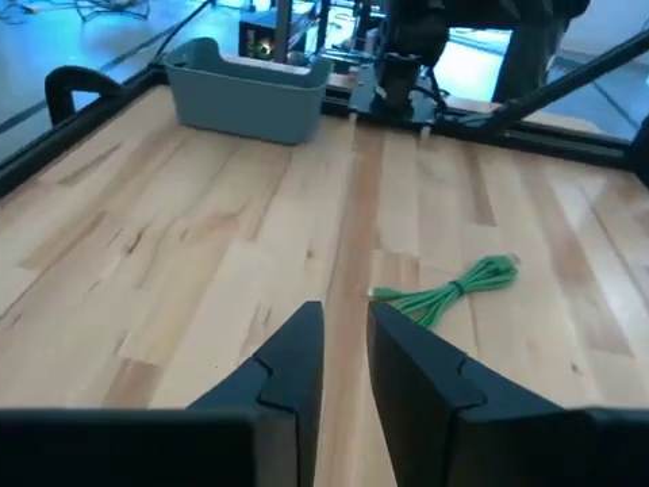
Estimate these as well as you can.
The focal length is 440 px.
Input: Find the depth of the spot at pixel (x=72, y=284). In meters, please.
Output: 0.347 m
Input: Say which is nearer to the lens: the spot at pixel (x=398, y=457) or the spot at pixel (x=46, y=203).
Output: The spot at pixel (x=398, y=457)
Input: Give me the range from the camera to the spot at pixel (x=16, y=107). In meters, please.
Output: 2.477 m
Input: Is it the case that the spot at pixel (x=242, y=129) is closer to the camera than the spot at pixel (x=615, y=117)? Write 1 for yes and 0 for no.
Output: 1
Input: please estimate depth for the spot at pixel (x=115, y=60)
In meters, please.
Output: 3.224 m
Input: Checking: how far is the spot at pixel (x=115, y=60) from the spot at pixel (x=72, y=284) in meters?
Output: 3.484 m
